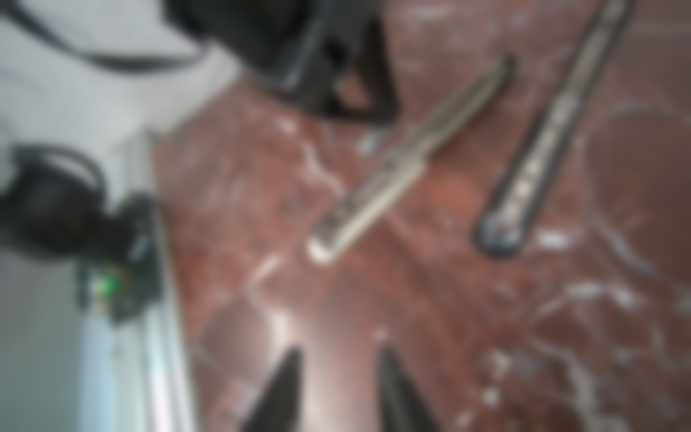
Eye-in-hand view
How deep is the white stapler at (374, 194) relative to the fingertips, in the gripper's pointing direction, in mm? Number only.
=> 174
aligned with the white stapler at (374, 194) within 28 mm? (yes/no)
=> No
